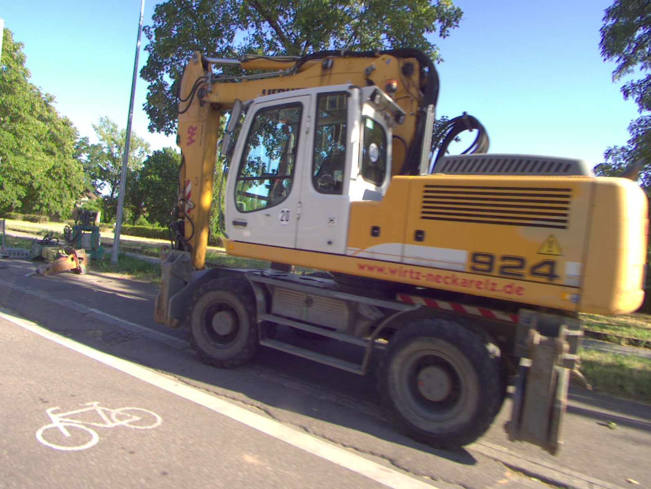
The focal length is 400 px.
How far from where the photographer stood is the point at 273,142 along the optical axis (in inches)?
185

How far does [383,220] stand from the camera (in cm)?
390

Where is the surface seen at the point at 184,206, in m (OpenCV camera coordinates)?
(-2.67, -0.69, 7.58)

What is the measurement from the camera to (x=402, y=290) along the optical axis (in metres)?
4.66

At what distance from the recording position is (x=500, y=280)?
3.36m

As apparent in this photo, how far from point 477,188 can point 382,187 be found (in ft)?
4.47

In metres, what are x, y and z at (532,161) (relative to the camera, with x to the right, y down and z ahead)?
(1.84, -0.71, 3.60)

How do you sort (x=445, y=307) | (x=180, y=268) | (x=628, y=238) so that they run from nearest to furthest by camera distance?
(x=628, y=238), (x=445, y=307), (x=180, y=268)

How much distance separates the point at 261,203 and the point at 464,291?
242cm

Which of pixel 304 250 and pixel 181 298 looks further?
pixel 181 298

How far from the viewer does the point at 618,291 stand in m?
2.93

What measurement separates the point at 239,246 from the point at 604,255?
3638 millimetres

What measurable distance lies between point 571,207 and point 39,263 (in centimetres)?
1417

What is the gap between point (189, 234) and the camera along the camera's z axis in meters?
7.31

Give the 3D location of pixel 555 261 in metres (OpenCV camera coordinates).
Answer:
(1.78, 0.13, 3.14)

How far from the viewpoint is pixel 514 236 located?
3304 mm

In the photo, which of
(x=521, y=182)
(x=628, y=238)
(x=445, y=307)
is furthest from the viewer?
(x=445, y=307)

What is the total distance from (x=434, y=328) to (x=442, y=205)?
1100mm

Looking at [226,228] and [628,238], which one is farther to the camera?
[226,228]

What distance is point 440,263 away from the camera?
3.59 m

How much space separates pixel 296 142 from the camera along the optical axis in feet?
14.3

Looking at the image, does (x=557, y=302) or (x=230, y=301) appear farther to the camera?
(x=230, y=301)

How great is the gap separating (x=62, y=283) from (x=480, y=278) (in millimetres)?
9735
